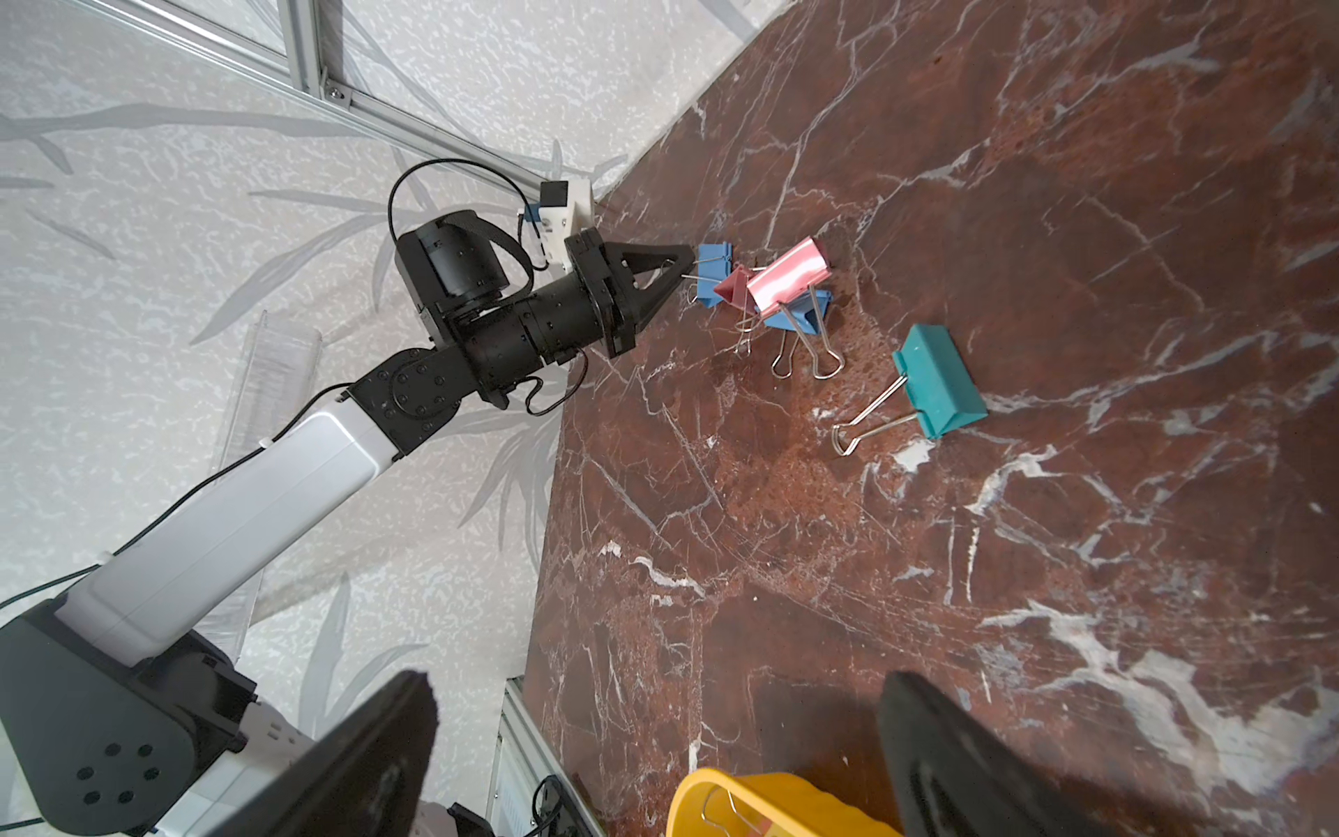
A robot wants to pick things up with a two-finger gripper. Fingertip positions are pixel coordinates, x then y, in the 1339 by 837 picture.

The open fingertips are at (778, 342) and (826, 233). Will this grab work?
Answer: Yes

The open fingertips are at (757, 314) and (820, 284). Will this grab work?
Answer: No

